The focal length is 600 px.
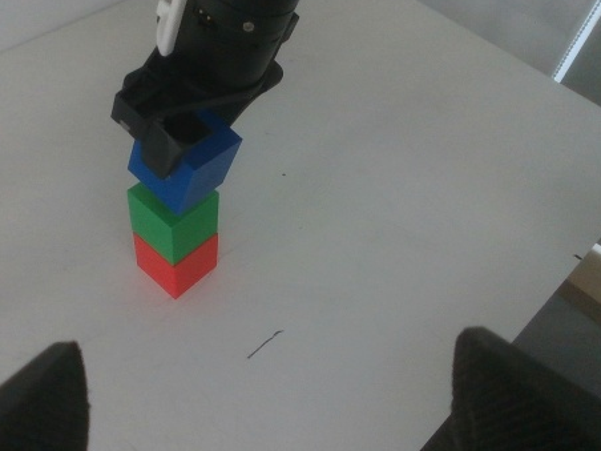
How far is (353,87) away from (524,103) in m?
0.197

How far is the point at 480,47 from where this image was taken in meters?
0.774

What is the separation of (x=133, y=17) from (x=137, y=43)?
5.6 cm

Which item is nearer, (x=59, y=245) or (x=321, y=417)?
(x=321, y=417)

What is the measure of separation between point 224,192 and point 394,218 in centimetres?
17.0

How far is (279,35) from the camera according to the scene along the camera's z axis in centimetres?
30.2

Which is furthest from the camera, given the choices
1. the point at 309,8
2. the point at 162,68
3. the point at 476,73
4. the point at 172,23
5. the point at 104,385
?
the point at 309,8

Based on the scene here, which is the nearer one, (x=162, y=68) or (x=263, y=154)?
(x=162, y=68)

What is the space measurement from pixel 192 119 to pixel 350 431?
0.876ft

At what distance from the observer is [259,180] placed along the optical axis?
0.613 meters

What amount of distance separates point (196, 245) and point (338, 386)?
16.1cm

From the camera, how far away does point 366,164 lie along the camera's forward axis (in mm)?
636

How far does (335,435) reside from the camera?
462 millimetres

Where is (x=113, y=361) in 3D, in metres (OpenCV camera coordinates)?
(-0.152, 0.110, 0.481)

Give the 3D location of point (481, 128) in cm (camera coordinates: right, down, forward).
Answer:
(20.0, -10.7, 68.2)

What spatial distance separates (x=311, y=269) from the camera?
0.551 m

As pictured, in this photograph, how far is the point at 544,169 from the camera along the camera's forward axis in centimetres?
65.1

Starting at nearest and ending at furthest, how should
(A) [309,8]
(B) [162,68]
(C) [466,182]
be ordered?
(B) [162,68]
(C) [466,182]
(A) [309,8]

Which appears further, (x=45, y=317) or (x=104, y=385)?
(x=45, y=317)

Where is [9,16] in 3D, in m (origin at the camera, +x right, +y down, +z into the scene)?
(-0.318, -0.229, 0.645)

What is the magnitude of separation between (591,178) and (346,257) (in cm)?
28.3

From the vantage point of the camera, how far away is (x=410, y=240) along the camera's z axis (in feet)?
1.906

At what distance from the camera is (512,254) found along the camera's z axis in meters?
0.580
